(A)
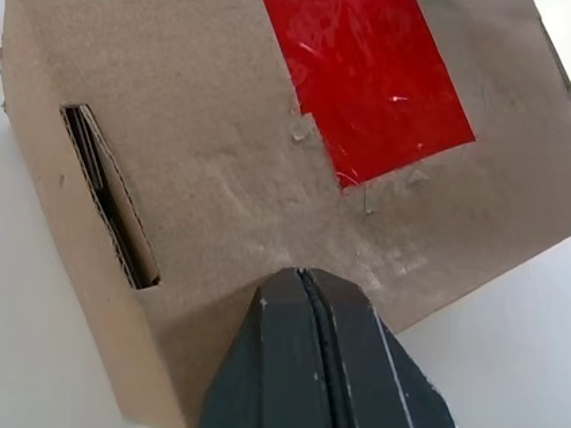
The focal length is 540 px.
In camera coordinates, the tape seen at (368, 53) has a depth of 12.4 centimeters.
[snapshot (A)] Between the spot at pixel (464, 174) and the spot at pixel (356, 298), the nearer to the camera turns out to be the spot at pixel (356, 298).
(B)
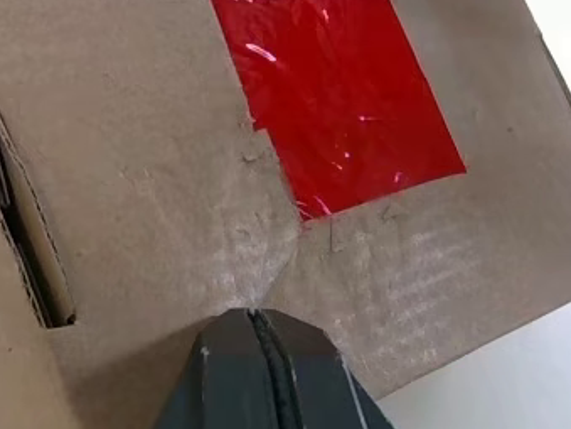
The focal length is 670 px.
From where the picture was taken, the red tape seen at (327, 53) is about 13.0 centimeters away.
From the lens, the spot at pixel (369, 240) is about 12.0 centimeters away.
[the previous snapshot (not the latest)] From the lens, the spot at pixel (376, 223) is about 11.2 centimeters away.
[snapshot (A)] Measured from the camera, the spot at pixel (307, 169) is 10.8 centimeters away.
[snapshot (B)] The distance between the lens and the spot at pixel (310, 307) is 10.8 centimeters.
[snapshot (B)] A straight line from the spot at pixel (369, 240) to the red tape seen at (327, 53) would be 3.7 centimeters long.
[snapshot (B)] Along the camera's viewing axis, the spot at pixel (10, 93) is 9.4 centimeters out.
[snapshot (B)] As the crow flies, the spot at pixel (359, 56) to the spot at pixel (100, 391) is 8.3 centimeters.
